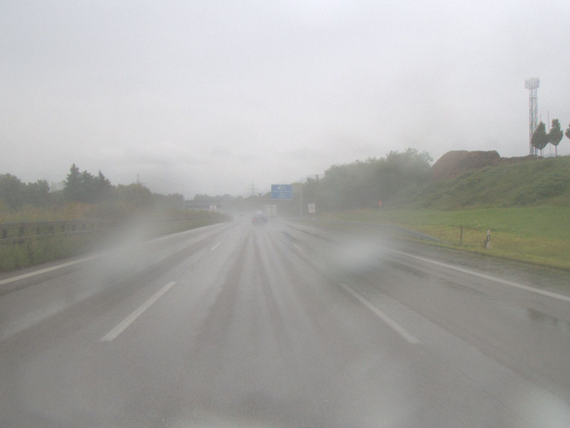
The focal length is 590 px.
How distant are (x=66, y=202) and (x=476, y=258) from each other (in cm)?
1696

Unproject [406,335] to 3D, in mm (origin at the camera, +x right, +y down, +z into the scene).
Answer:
(1539, 1470, 7500)

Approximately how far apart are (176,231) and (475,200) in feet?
157

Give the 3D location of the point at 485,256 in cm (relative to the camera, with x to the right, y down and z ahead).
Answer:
(840, 171, 2487)

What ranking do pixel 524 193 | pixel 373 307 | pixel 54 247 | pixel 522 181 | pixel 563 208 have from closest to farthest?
pixel 373 307, pixel 54 247, pixel 563 208, pixel 524 193, pixel 522 181

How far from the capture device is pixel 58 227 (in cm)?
1955

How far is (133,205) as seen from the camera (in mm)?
34856

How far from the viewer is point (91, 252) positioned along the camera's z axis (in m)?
22.3

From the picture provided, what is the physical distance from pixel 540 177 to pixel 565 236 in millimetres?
48328

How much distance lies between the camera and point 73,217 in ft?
77.3

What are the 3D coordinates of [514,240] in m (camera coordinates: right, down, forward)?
(11.29, 1.26, 29.14)

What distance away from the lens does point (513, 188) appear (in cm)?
7402

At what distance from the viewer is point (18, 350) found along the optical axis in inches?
256

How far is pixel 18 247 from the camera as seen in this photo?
51.0 ft

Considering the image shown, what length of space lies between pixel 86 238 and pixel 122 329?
15.1m

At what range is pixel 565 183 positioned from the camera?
6056 centimetres

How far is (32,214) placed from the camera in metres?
20.4

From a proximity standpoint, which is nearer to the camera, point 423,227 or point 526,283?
point 526,283

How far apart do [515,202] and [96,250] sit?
170ft

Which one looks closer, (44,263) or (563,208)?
(44,263)

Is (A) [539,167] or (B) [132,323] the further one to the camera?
(A) [539,167]

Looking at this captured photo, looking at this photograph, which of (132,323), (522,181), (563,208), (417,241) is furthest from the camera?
(522,181)

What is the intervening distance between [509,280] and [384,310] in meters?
6.00
